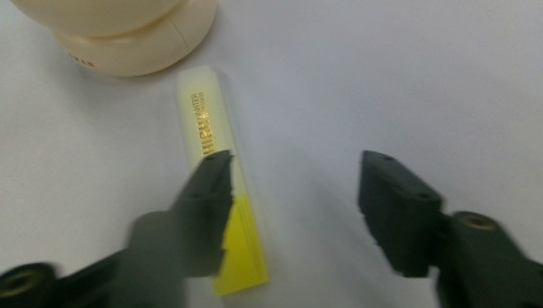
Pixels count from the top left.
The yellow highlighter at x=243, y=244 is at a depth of 12 centimetres.
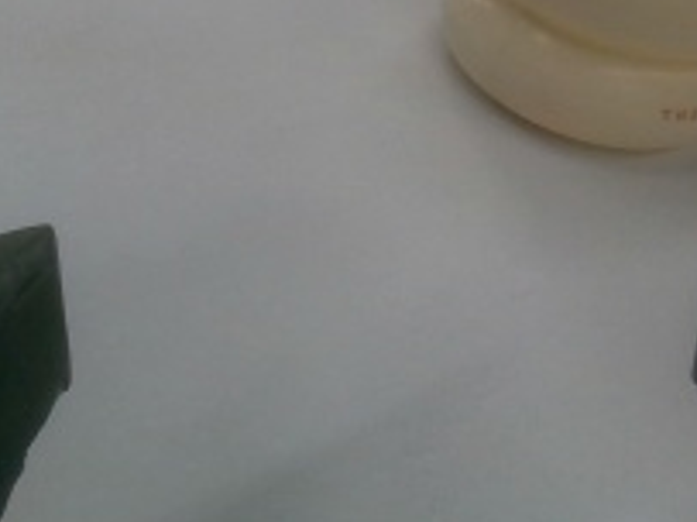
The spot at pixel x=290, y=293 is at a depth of 18 centimetres.
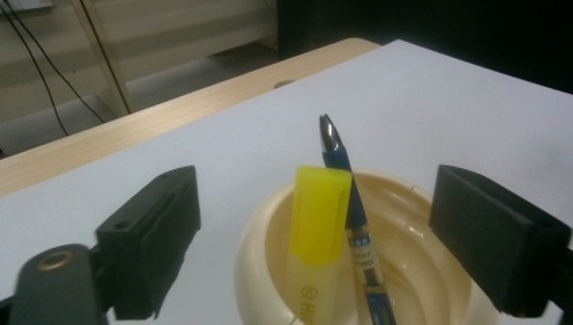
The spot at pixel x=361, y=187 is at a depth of 15 centimetres.
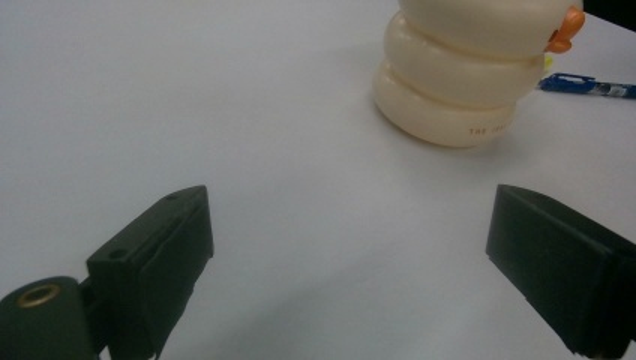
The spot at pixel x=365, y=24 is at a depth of 35 centimetres.
